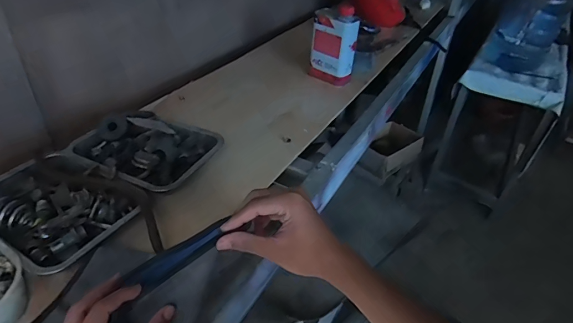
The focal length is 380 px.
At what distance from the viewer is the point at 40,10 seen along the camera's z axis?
717mm

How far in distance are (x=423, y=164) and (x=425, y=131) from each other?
19.3 cm

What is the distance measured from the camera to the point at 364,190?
4.691 ft

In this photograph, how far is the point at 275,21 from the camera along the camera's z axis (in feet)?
4.512

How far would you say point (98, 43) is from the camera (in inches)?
32.70

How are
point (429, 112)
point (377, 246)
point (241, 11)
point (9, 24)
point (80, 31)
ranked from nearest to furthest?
point (9, 24), point (80, 31), point (241, 11), point (377, 246), point (429, 112)

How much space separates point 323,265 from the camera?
40.1 centimetres

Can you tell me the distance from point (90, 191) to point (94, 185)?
12 mm

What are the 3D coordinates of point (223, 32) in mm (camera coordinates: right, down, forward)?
(-202, -410, 1198)

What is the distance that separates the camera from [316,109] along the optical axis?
0.907 m

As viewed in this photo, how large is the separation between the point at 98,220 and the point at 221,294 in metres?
0.224

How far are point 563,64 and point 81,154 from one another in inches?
83.71

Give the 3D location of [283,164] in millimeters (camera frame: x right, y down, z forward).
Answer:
(-6, 6, 772)

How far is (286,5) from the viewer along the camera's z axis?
4.606 ft

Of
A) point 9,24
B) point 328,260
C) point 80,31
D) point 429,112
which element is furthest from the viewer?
point 429,112

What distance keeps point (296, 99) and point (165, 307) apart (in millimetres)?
650

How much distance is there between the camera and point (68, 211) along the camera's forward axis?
0.545m

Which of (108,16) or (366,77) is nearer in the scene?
(108,16)

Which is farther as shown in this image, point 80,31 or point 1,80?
point 80,31

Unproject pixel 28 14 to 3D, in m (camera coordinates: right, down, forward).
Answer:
(-0.482, -0.275, 0.704)

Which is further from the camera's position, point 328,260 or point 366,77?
point 366,77

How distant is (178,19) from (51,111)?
1.356 feet

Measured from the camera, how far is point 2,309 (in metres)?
0.436
